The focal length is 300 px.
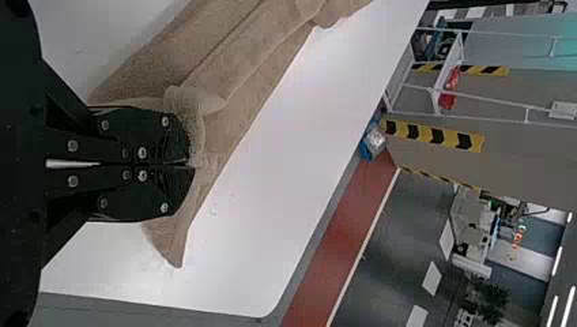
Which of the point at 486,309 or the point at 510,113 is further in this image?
the point at 486,309

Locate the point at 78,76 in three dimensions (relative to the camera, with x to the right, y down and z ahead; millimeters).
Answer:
(-191, -76, 260)

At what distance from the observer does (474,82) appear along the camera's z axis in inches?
91.09

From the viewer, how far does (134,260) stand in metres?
0.343

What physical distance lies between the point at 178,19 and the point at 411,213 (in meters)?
4.224

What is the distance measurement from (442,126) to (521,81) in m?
0.618

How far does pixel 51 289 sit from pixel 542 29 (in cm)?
313.2

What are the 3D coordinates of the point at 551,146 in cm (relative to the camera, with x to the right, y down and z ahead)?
(163.5, -10.0, 184.9)

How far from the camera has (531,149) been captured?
190.0 cm

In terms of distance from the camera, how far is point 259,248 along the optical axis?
0.508 metres

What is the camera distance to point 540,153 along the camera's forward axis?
6.113 ft

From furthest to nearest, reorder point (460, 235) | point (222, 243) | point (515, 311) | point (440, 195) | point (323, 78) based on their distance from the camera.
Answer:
1. point (515, 311)
2. point (460, 235)
3. point (440, 195)
4. point (323, 78)
5. point (222, 243)

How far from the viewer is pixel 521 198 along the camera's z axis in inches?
95.26

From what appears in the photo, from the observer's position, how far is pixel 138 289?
35.6 centimetres

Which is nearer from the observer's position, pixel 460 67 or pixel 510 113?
pixel 510 113

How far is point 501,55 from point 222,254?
2.688 m

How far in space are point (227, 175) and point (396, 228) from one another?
3.689m

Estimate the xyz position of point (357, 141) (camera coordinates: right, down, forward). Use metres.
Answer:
(0.146, -0.048, 0.672)

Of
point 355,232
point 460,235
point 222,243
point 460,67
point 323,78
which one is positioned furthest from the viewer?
point 460,235

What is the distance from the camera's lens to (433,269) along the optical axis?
6323mm

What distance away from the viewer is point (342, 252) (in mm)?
2679

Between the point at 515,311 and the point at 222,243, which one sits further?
the point at 515,311

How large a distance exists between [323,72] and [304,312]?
92.71 inches
